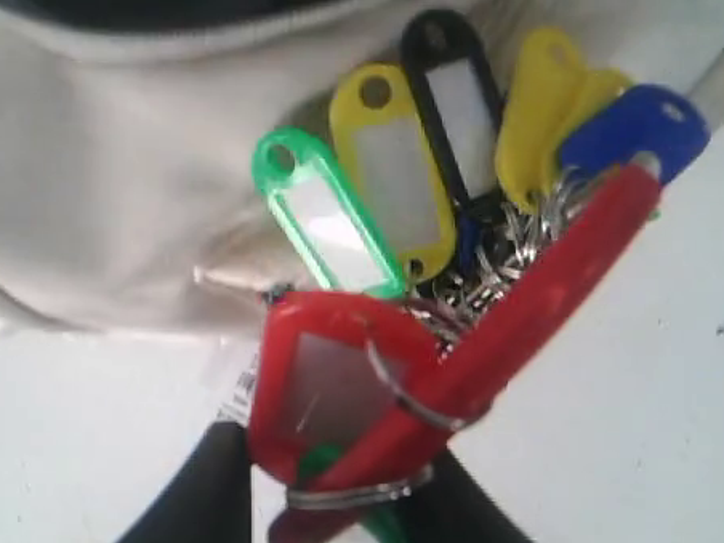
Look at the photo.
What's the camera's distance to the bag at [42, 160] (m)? About 0.159 metres
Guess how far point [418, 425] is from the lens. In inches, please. About 3.5 inches
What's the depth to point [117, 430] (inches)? About 14.7 inches
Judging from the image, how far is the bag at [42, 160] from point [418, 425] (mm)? About 109 millimetres
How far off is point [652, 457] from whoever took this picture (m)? About 0.348 metres
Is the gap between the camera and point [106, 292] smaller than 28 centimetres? Yes
